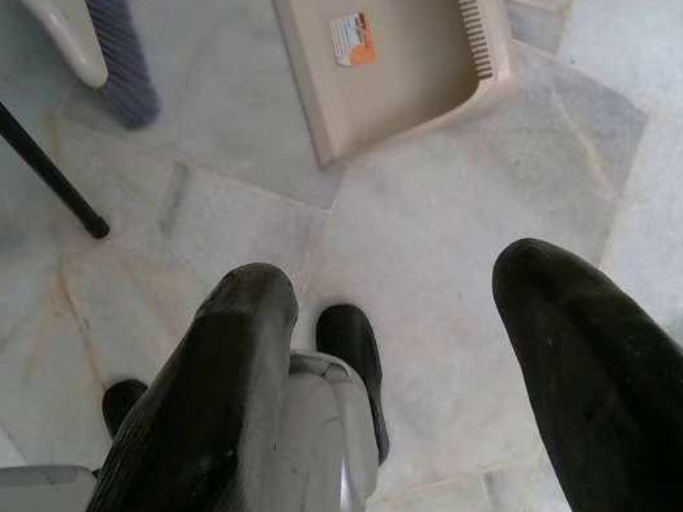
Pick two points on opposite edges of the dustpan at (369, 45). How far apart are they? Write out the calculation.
Actual size ≈ 24.7 cm
Endpoints: (292, 68), (504, 7)
Size in pixels = √((504 − 292)² + (68 − 7)²) = 221 px
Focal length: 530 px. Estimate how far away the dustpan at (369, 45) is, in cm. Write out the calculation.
Distance from the camera = focal length × actual size ÷ size in pixels = 530 × 24.7 ÷ 221 = 59.2 cm
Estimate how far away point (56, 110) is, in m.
0.660
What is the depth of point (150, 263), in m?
0.650
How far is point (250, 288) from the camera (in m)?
0.084
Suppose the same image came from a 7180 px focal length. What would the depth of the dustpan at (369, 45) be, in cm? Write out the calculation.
Distance from the camera = focal length × actual size ÷ size in pixels = 7180 × 24.7 ÷ 221 = 802.5 cm
